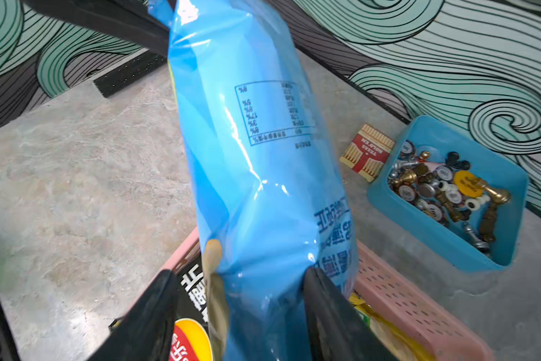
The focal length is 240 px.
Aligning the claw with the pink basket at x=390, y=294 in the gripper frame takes twenty-one centimetres right and twenty-three centimetres down.
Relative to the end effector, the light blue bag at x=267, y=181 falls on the right.
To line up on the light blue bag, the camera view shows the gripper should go up.
